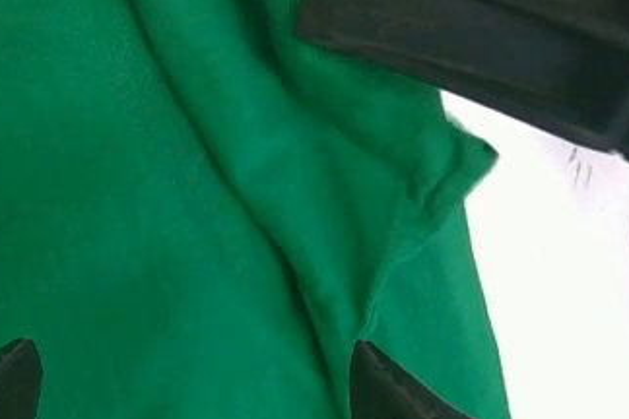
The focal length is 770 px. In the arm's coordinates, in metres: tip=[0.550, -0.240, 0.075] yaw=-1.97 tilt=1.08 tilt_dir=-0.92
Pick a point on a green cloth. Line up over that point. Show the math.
Green cloth: at (6, 10)
Going straight down, the gripper lands at: (59, 335)
Offset right in the picture ≈ -0.016 m
Offset up in the picture ≈ 0.075 m
Picture right, in the arm's axes = (cos(yaw), sin(yaw)) = (cos(-1.97), sin(-1.97)) = (-0.389, -0.921)
Picture up, in the arm's axes = (-sin(yaw), cos(yaw)) = (0.921, -0.389)
Move = offset right × picture right + offset up × picture up = -0.016 × (-0.389, -0.921) + 0.075 × (0.921, -0.389) = (0.075, -0.014) m
Target = tip + move = (0.550, -0.240) + (0.075, -0.014) = (0.625, -0.254) m
Length of the move = √(0.075² + (-0.014)²) = 0.076 m
Lined up before moving (within 0.02 m)? 0.076 ≥ 0.02, so no
